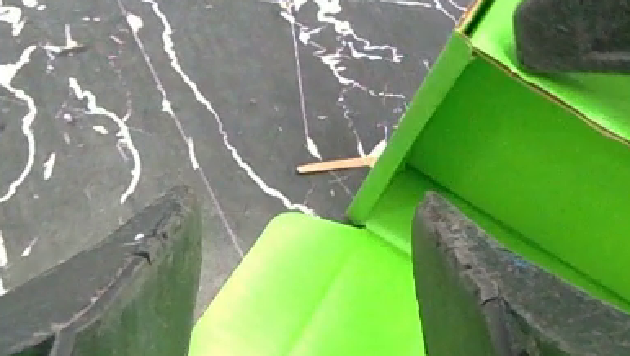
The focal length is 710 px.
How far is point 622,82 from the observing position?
128mm

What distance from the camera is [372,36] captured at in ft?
0.73

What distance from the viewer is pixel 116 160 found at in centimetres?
18.7

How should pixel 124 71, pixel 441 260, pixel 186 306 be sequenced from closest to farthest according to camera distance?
pixel 441 260, pixel 186 306, pixel 124 71

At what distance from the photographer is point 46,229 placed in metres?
0.17

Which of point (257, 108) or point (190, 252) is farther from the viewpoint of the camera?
point (257, 108)

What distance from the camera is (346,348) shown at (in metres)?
0.17

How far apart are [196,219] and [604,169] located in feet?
0.28

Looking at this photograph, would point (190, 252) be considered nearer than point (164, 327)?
No

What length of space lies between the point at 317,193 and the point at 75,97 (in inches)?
2.81

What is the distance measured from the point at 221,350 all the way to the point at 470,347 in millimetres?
86

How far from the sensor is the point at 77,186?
18.1cm

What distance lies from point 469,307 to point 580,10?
53 millimetres

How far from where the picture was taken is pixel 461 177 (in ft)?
0.57

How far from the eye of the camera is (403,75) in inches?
8.60

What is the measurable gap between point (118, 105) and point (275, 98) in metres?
0.04

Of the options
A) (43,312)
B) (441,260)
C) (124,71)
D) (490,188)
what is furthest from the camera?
(124,71)

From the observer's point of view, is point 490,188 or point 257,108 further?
point 257,108

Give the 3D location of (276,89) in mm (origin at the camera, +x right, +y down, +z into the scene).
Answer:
(-11, -26, 207)

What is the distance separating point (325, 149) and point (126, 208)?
57mm

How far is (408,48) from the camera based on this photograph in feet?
0.73

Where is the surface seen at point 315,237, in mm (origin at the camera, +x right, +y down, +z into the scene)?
(0, 15, 187)

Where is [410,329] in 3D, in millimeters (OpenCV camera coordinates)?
(24, 37, 180)
